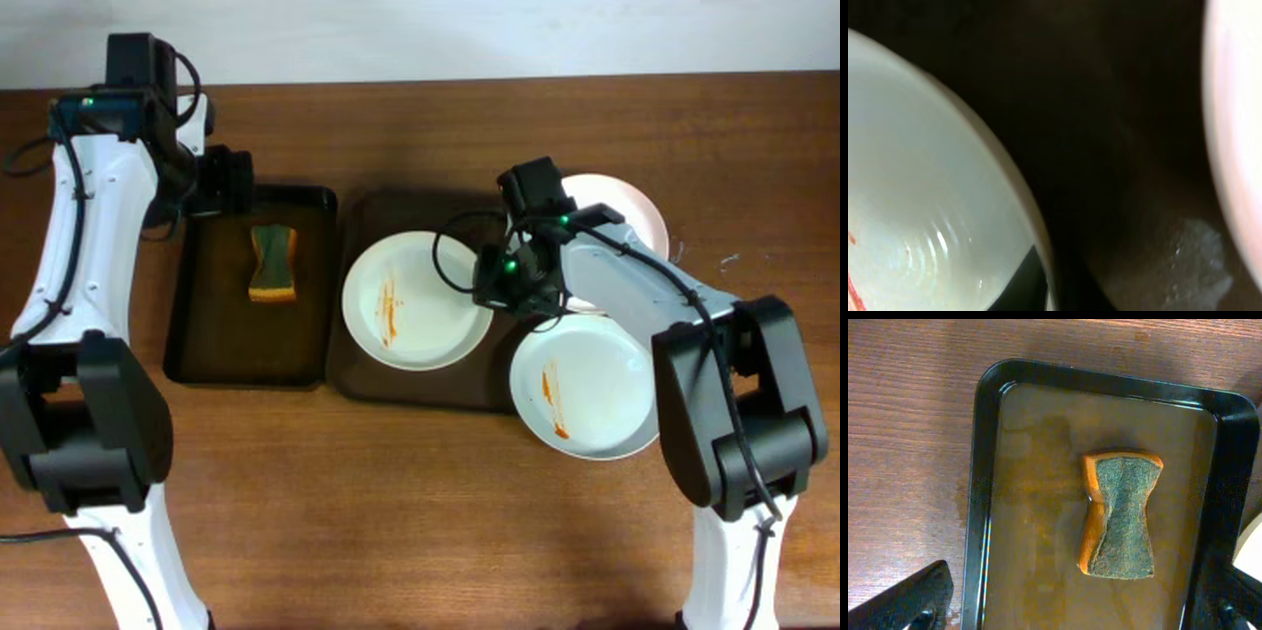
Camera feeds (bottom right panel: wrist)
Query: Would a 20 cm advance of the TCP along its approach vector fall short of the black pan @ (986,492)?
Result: nope
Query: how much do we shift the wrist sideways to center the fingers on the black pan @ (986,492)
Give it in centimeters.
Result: left 7.1
